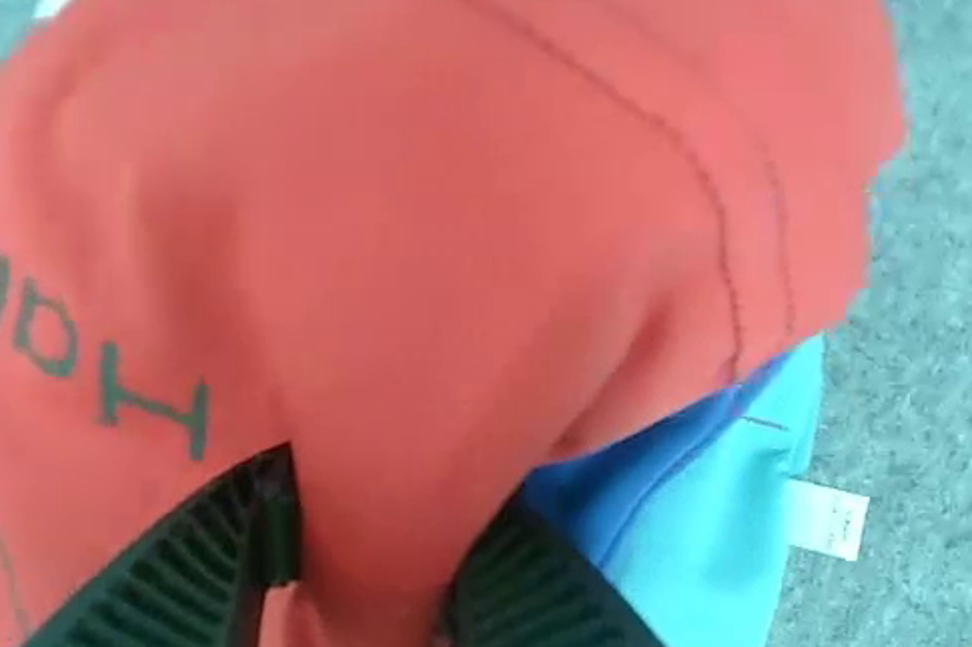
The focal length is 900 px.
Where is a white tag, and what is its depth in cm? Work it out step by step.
Pixel: (826, 515)
Edges: (788, 511), (862, 529)
Size in pixels = √((862 − 788)² + (529 − 511)²) = 76 px
Actual size ≈ 1.6 cm
Depth = focal length × actual size / size in pixels = 900 × 1.6 / 76 = 18.9 cm
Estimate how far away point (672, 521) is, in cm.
18.7
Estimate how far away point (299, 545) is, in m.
0.12
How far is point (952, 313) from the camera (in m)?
0.25
